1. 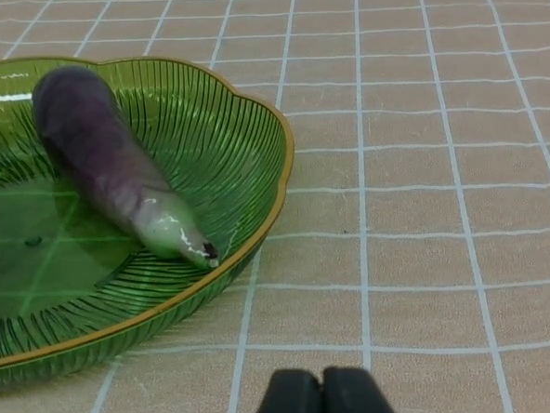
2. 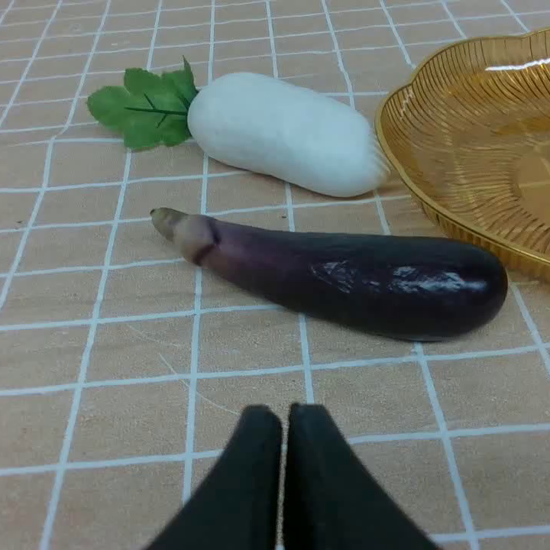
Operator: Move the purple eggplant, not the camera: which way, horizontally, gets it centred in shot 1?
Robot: right
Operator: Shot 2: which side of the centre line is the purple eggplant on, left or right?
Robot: right
